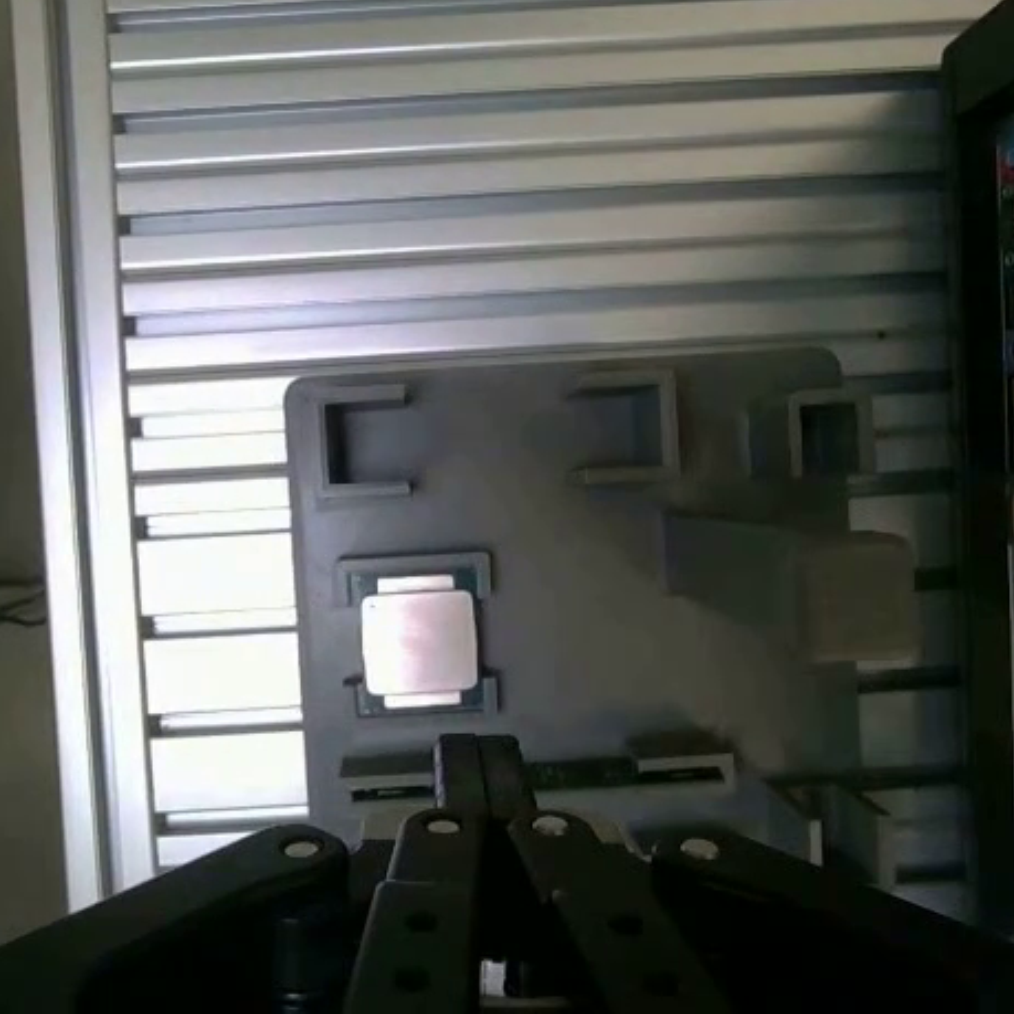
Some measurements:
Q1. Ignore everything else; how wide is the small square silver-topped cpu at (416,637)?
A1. 4.1 centimetres

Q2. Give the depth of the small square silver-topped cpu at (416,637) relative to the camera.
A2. 31.8 centimetres

